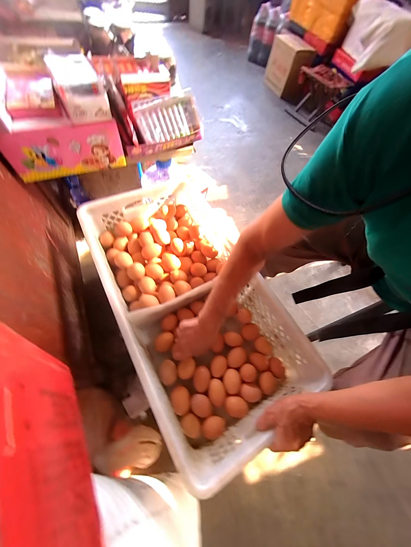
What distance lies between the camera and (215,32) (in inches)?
62.81

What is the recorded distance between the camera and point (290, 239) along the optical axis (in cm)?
31.5

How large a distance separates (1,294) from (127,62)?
2.215ft

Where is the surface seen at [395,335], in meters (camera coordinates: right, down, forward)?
(0.332, 0.108, 0.347)

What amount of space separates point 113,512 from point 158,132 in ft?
2.392

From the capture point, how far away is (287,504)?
57.0cm

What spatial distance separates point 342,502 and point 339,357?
0.406 m

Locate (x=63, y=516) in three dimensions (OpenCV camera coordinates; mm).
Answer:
(-90, 155, 129)

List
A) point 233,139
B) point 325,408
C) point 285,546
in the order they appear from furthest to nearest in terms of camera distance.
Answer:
point 233,139 → point 285,546 → point 325,408

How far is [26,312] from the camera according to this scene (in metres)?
0.352

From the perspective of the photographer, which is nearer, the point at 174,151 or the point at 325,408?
the point at 325,408

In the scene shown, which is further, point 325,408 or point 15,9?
point 15,9

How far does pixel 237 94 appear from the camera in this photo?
1.459 meters

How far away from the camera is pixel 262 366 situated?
519 mm

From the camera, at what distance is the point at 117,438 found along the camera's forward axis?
0.508 meters

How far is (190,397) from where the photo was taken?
0.477 m

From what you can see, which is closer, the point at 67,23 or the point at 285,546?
the point at 67,23

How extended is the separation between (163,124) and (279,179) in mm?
758

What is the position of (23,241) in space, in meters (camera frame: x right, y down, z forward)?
(-0.360, -0.065, 0.403)

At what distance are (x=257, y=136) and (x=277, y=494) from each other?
1.671m

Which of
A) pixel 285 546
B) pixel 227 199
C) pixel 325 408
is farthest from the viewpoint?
pixel 227 199

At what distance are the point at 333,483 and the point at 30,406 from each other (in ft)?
2.870

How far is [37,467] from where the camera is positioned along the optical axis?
12.4 cm
